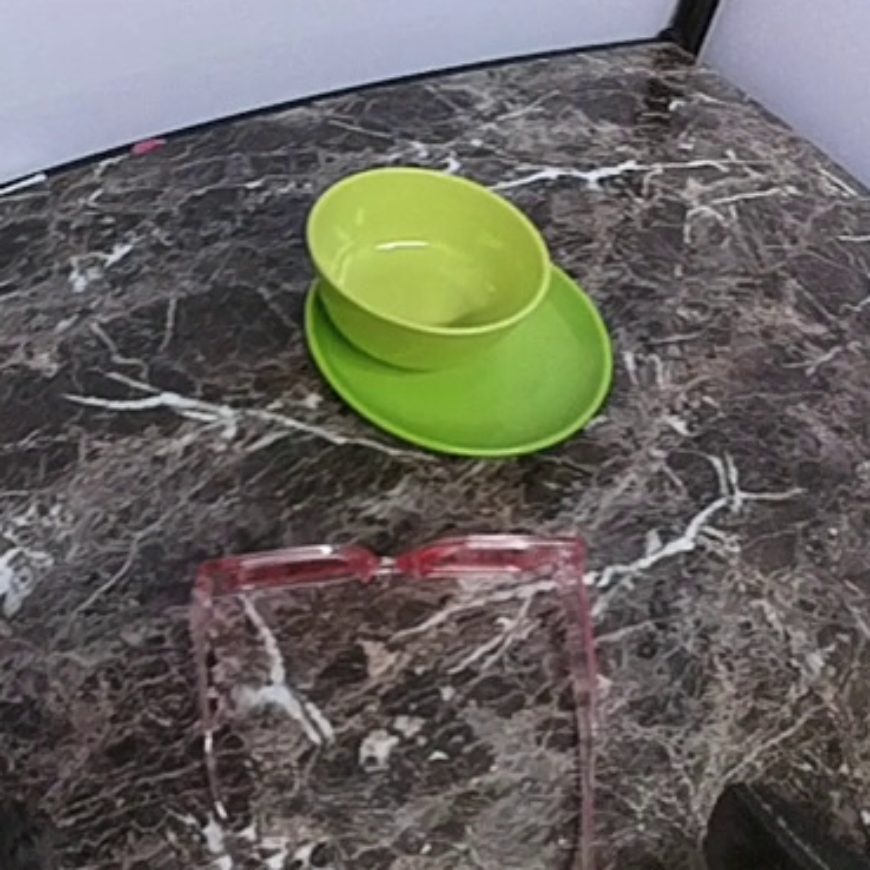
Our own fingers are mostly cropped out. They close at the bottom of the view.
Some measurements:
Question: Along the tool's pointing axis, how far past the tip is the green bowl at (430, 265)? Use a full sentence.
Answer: The approach-axis offset between the TCP and the green bowl is 13.6 in.

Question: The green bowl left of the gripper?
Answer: No

